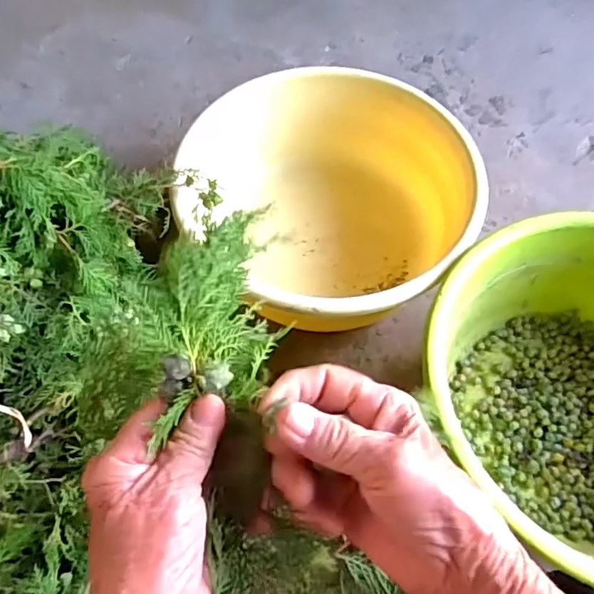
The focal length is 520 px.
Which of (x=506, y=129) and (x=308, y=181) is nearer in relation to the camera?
(x=308, y=181)

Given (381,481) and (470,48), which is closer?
(381,481)

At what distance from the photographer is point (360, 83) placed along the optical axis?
854 millimetres

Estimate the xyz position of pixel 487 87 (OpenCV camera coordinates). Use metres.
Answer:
(0.401, -0.441, 1.097)

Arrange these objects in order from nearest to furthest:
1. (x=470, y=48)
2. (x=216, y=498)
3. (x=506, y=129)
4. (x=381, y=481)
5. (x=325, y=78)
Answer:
(x=381, y=481) < (x=216, y=498) < (x=325, y=78) < (x=506, y=129) < (x=470, y=48)

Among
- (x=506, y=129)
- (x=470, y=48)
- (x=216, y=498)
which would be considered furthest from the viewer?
(x=470, y=48)

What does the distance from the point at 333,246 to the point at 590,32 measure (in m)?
0.824

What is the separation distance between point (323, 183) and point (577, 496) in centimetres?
59.8

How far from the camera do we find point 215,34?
1150 mm

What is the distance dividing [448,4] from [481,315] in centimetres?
84.1

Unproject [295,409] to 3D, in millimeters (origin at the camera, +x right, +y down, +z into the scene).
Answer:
(-1, 53, 244)

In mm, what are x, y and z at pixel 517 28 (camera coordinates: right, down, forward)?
(497, -604, 1175)

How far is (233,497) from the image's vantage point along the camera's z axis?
10.52 inches

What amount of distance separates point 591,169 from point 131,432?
3.363ft

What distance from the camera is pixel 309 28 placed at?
1164 mm

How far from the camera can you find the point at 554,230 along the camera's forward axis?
0.693 metres

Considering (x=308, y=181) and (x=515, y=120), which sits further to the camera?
(x=515, y=120)

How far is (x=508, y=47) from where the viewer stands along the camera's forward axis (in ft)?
3.758

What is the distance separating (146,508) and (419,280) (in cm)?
50.6

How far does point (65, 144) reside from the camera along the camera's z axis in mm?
645

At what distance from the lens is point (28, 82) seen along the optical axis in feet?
3.508

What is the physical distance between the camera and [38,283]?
535 mm

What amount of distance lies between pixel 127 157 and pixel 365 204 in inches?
19.91
